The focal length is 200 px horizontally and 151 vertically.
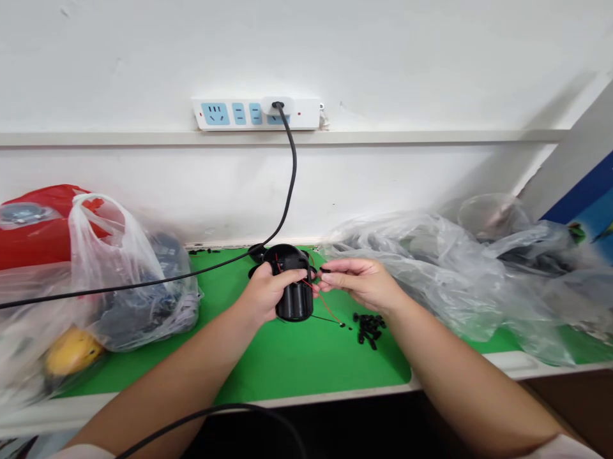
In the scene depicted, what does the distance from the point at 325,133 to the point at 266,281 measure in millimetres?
332

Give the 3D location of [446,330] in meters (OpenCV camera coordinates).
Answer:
(0.181, 0.174, 0.264)

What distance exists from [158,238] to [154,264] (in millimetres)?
142

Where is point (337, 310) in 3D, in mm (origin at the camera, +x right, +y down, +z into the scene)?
(57, 194, 365)

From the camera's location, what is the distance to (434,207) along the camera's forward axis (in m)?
0.515

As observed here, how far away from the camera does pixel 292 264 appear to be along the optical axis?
0.316 metres

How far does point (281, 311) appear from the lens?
0.930ft

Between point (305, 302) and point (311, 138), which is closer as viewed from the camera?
point (305, 302)

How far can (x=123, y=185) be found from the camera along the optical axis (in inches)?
15.16

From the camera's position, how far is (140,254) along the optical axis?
0.276m

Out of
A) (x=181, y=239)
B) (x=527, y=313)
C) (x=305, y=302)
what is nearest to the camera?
(x=305, y=302)

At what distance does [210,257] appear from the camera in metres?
0.502

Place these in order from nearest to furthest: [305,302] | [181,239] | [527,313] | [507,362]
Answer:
[305,302], [507,362], [527,313], [181,239]

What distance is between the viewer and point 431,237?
478 mm

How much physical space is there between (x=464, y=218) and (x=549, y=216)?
140 mm

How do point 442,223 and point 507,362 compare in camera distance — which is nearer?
point 507,362

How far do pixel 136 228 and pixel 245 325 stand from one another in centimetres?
22.4

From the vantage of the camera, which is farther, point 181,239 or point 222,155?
point 181,239

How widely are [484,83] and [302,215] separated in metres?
0.435

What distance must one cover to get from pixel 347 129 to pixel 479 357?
47.0cm

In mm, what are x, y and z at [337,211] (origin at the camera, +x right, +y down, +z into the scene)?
(75, -58, 497)

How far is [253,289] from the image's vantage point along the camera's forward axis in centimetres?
27.0

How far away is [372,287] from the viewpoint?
266mm
